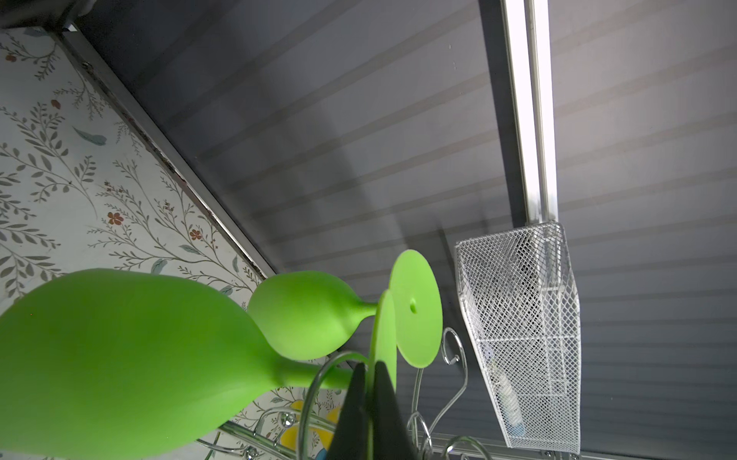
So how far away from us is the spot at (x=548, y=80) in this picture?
About 23.4 cm.

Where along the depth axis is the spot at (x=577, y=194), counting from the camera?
I'd say 31.1 cm.

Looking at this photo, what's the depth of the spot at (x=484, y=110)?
Approximately 28.4 cm.

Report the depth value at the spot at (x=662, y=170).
I'd say 27.7 cm.

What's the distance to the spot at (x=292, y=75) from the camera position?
Roughly 30.6 cm.

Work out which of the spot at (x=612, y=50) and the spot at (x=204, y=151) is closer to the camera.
It's the spot at (x=612, y=50).

